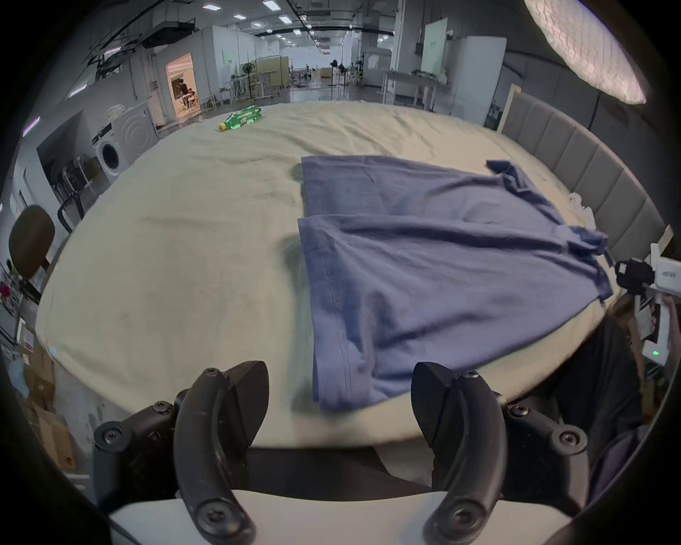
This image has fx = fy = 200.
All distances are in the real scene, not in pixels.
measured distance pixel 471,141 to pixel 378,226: 0.669 meters.
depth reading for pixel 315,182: 0.259 meters.
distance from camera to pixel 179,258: 0.184 meters.
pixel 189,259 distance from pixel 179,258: 0.018 meters.
